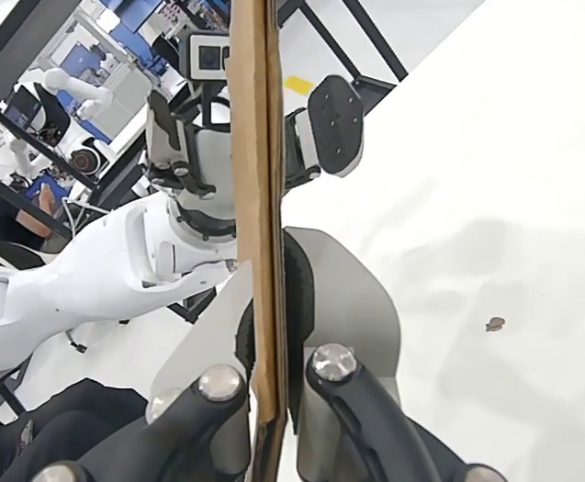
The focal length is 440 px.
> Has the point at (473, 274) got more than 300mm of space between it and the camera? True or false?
True
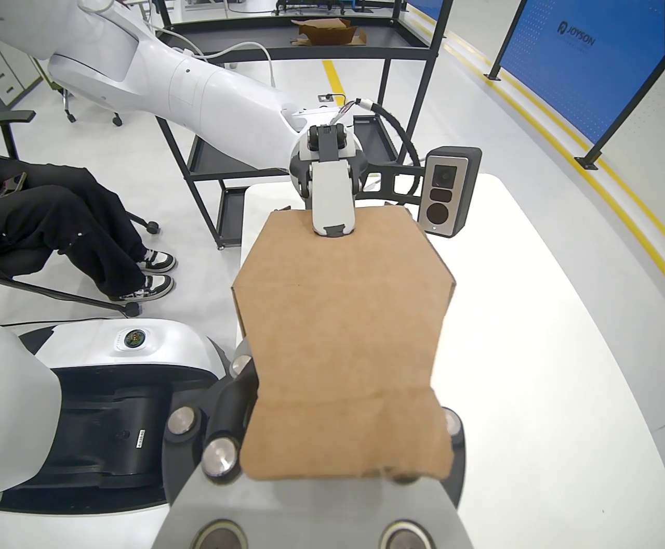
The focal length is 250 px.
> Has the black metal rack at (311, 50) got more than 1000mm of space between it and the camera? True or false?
False
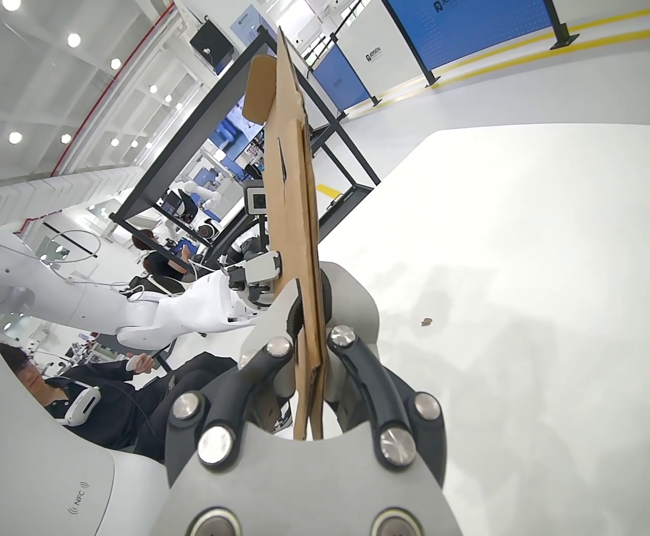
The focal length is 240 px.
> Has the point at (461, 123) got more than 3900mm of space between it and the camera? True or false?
False
